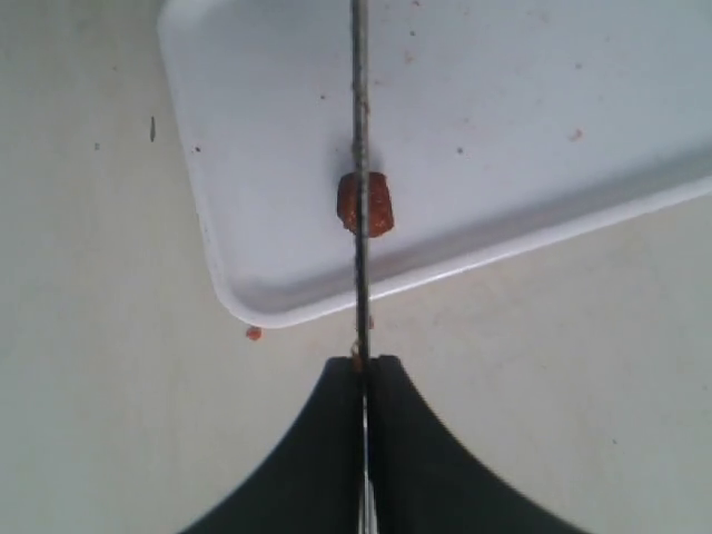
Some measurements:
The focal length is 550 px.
When pixel x=159, y=214 and pixel x=462, y=356 are compared by camera distance, the farther is pixel x=159, y=214.
In camera coordinates, pixel x=464, y=190 has a depth of 24.9 cm.
The range from the camera to pixel x=483, y=90 is 25.9 cm.
The camera sees pixel x=693, y=50 at a depth of 24.4 cm.
The estimated depth of pixel x=502, y=327 from the camera is 23.3 cm.
Pixel x=483, y=324 is at a depth of 23.5 cm.
